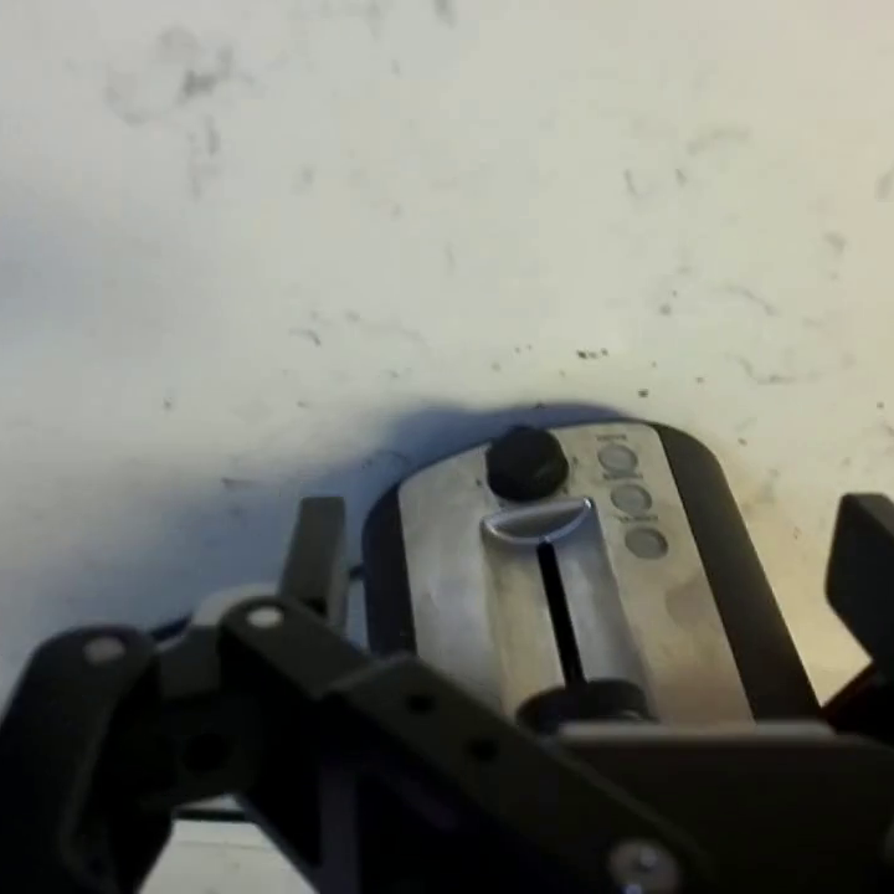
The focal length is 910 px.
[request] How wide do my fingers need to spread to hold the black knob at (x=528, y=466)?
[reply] Approx. 2.8 centimetres.
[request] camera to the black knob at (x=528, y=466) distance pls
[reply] Approx. 32.9 centimetres.
